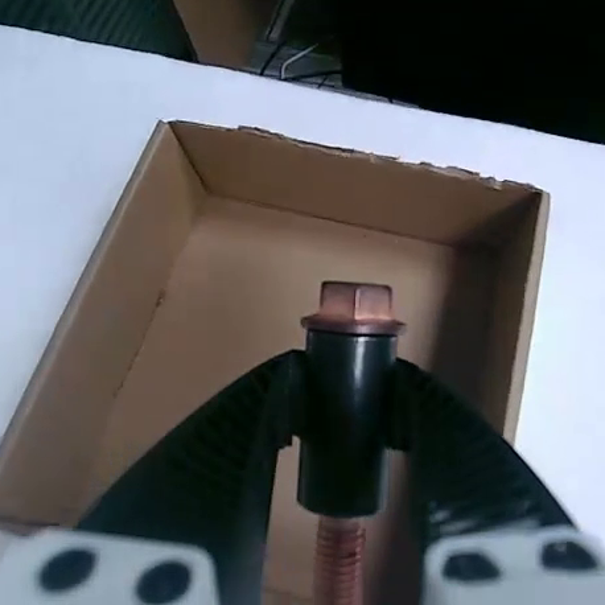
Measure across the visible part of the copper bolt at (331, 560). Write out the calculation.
True size ≈ 1.0 cm
Endpoints: (314, 560), (360, 561)
Size in pixels = √((360 − 314)² + (561 − 560)²) = 46 px
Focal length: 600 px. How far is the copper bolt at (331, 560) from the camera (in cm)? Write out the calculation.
Distance = focal length × true size ÷ size in pixels = 600 × 1.0 ÷ 46 = 13.0 cm
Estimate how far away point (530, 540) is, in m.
0.081
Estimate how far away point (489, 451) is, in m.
0.102
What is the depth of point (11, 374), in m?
0.255
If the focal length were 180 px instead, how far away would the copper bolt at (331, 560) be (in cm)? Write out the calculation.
Distance = focal length × true size ÷ size in pixels = 180 × 1.0 ÷ 46 = 3.9 cm
